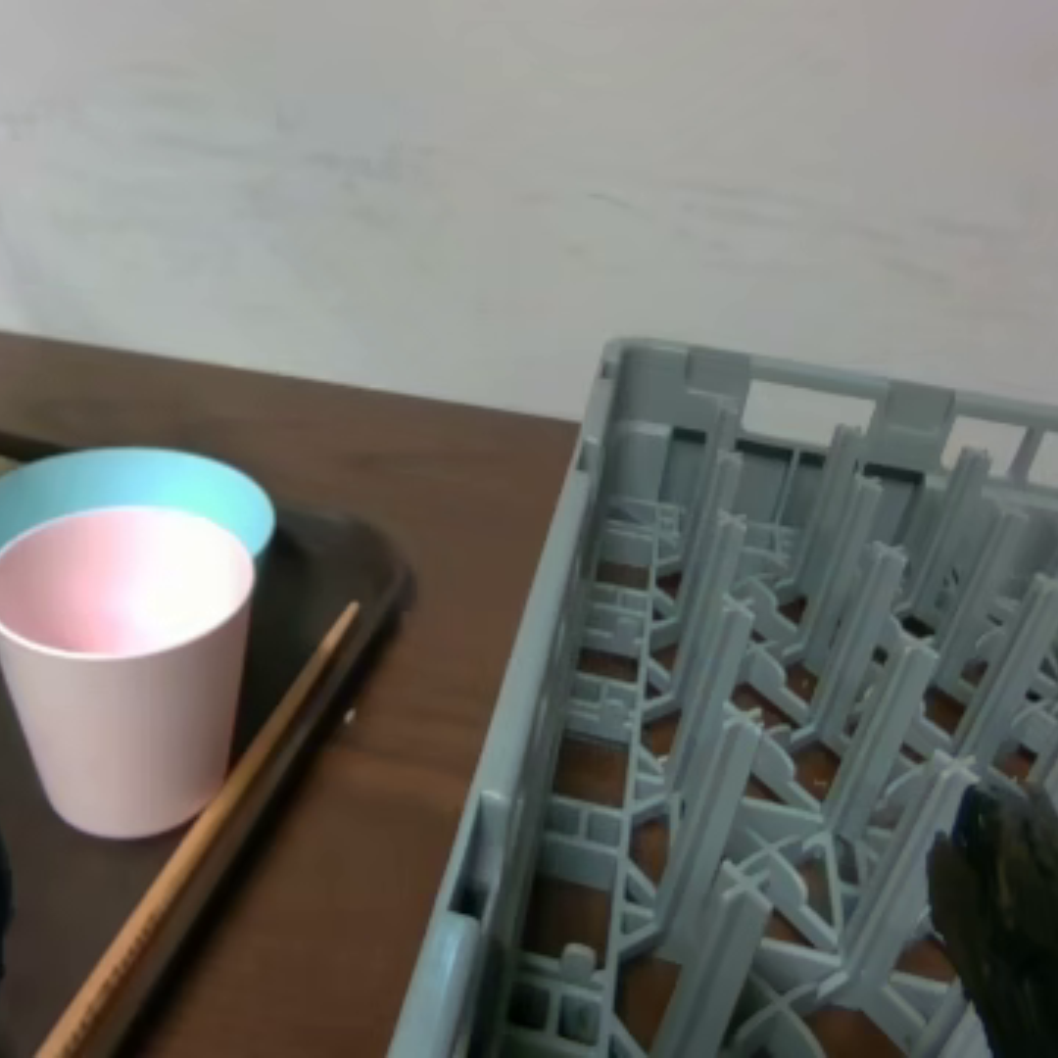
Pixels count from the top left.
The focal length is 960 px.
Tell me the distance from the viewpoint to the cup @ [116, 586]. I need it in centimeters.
30.3 centimeters
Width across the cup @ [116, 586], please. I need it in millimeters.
62 millimeters
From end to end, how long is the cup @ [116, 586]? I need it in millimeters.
99 millimeters
